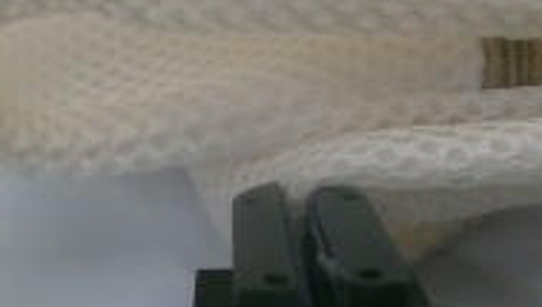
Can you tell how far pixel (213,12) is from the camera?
3.5 inches

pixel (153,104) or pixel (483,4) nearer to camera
pixel (483,4)

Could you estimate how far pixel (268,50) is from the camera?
4.5 inches

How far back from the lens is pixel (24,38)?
4.4 inches

